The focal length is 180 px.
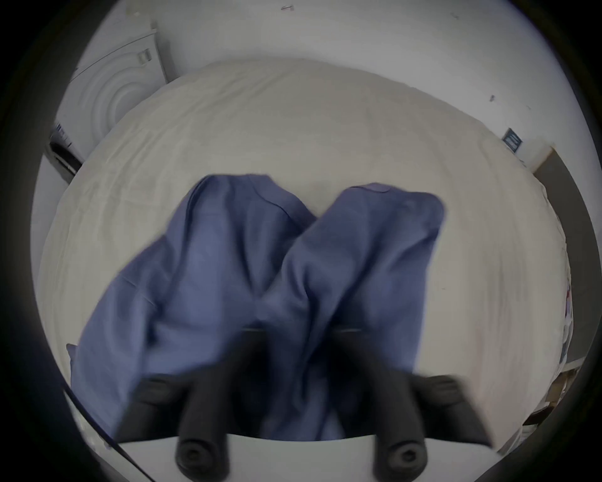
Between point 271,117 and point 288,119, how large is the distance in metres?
0.023

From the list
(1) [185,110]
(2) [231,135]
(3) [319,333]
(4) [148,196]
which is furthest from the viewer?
(1) [185,110]

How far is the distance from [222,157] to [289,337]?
0.571 feet

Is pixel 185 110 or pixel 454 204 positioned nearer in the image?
pixel 454 204

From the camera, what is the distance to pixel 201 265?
0.137m

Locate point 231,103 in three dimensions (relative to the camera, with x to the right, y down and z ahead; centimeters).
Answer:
(-11.3, -22.4, 21.6)

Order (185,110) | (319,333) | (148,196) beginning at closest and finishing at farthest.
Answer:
1. (319,333)
2. (148,196)
3. (185,110)

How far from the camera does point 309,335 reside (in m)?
0.115

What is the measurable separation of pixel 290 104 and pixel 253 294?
256 millimetres

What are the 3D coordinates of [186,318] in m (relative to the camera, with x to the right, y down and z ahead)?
(-0.100, 0.067, 0.124)

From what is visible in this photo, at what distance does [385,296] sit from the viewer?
0.135 metres

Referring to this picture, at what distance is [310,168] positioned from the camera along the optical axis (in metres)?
0.154

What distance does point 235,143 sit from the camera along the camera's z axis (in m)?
0.168

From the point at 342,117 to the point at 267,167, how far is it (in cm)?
14.1

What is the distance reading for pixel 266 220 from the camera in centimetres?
15.9

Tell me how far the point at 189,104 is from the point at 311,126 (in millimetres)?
267

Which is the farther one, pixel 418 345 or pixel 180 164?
pixel 180 164

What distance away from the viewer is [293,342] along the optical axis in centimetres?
11.1

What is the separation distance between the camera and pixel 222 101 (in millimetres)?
221

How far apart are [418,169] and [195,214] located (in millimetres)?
246

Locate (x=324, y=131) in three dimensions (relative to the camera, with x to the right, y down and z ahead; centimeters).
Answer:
(2.7, -12.8, 18.1)

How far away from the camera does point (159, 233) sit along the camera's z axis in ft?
0.402

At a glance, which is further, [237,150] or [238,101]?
[238,101]
